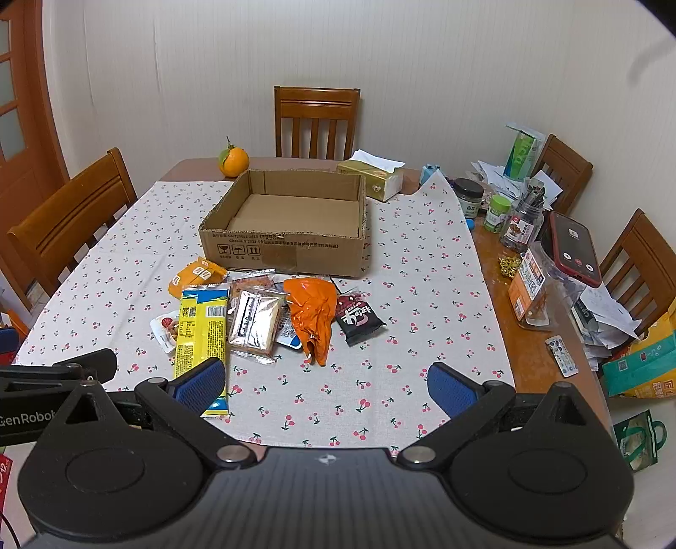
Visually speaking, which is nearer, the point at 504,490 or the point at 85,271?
the point at 504,490

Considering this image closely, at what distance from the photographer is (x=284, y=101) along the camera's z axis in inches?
48.32

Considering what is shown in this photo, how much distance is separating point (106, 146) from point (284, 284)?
6.126ft

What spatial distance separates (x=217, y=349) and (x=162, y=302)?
157 millimetres

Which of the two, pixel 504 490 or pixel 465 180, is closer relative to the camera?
pixel 504 490

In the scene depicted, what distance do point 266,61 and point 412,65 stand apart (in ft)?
2.18

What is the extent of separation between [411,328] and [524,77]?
1.48 meters

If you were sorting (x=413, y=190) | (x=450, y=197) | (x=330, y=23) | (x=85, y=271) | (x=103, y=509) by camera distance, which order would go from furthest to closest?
(x=330, y=23), (x=413, y=190), (x=450, y=197), (x=85, y=271), (x=103, y=509)

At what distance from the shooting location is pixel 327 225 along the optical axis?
0.58 m

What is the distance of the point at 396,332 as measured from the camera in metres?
0.42

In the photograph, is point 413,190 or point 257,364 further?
point 413,190

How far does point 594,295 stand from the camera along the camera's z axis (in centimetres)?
70.3

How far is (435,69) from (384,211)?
40.01 inches

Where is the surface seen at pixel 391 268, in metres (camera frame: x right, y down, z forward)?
(0.108, -0.036, 0.521)

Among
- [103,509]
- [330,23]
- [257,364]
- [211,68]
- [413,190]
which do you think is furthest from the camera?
[211,68]

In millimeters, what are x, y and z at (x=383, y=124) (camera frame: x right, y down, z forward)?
(272, -785, 1336)

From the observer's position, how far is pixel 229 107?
131.4 cm

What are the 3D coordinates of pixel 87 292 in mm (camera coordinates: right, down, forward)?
(-429, 4, 447)

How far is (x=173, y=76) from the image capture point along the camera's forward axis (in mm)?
1183

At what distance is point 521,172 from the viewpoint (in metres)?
1.12

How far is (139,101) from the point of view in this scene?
1.26m

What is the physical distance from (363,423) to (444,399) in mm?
239

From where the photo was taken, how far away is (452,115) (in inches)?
49.22
